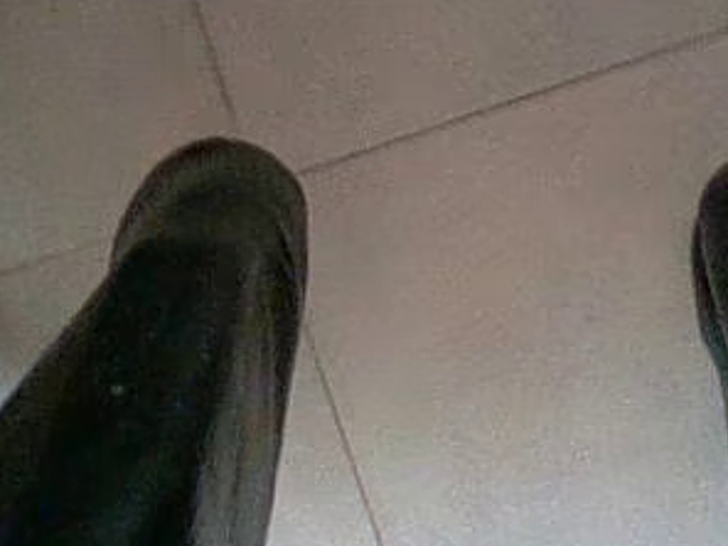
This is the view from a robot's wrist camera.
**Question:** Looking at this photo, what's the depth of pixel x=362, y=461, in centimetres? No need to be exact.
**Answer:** 69 centimetres.

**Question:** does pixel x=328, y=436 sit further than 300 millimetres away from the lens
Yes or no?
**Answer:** Yes.

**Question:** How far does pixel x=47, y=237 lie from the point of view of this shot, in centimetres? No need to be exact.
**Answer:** About 70 centimetres.

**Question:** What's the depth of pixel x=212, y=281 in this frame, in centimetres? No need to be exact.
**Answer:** 7 centimetres or so.

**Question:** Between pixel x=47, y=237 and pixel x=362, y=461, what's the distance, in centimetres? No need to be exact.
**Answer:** The distance is about 26 centimetres.

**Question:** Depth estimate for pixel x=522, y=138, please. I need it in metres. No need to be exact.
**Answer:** 0.62 metres.

